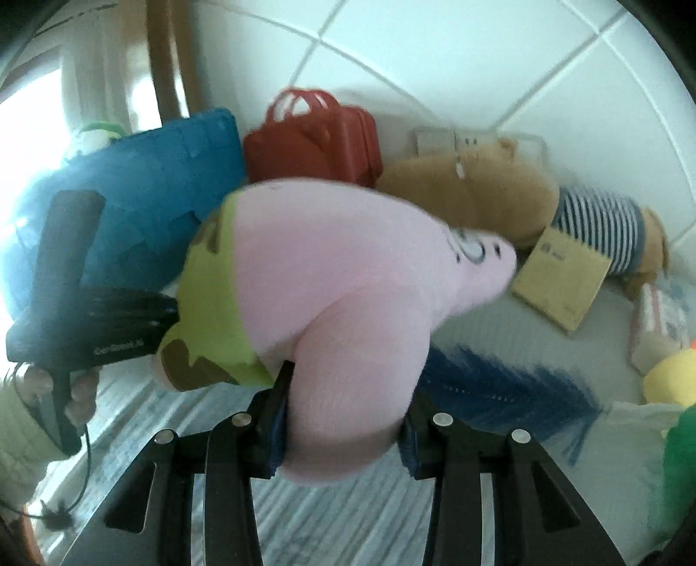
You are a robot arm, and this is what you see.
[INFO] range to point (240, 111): 0.599 metres
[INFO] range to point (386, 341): 0.097 metres
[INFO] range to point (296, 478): 0.080 metres
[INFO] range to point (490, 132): 0.366 metres
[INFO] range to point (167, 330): 0.117 metres
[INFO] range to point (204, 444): 0.065 metres
